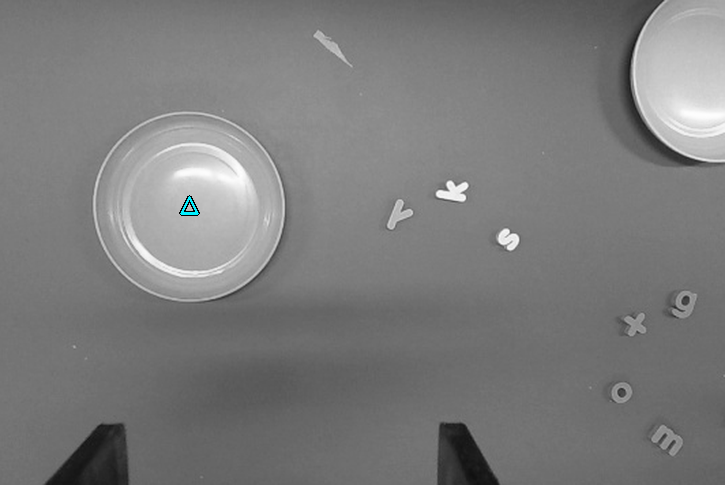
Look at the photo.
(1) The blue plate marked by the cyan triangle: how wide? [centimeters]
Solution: around 20.0 cm
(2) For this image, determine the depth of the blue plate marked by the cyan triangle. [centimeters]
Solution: around 56.7 cm
